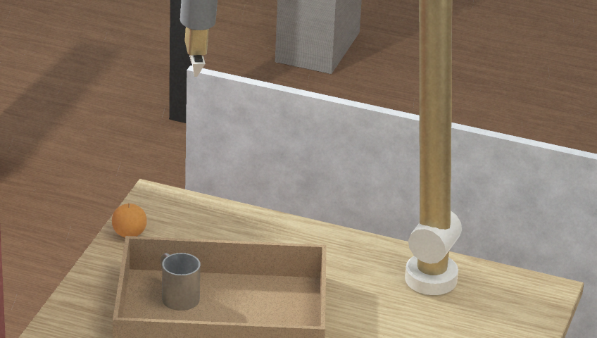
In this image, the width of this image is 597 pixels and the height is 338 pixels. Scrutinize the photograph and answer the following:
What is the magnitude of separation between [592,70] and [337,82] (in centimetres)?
80.4

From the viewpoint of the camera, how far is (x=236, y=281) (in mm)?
3984

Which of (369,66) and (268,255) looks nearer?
(268,255)

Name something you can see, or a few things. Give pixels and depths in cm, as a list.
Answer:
- mug (180, 281): 386.4 cm

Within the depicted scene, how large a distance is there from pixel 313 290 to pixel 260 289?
10.1 cm

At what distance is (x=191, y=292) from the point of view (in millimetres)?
3886

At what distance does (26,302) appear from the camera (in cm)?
540.9

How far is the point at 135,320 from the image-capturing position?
147.80 inches

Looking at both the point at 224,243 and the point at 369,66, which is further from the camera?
the point at 369,66

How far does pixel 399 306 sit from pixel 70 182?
2117 mm

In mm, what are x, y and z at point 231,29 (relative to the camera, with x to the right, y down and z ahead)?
(-210, -439, 6631)

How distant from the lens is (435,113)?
12.418 ft

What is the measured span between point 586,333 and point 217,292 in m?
0.91

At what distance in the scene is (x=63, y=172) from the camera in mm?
5919

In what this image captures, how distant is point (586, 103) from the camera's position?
6.35 meters

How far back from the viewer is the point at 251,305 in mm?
3922

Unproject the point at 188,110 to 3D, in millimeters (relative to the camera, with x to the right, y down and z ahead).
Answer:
(-236, -124, 4492)

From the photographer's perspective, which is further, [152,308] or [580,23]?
[580,23]
